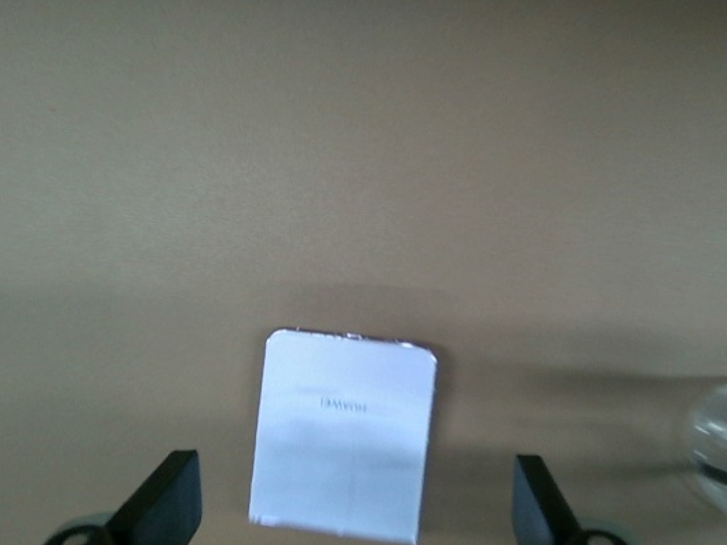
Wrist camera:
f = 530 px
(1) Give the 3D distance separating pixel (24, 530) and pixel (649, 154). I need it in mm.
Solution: 333 millimeters.
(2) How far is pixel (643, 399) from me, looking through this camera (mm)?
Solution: 230 millimeters.
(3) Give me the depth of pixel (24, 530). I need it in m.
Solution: 0.254 meters.
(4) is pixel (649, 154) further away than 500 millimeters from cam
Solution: No.
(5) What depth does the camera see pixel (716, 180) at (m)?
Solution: 0.226 meters.
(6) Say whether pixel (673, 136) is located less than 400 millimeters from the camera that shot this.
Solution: Yes.
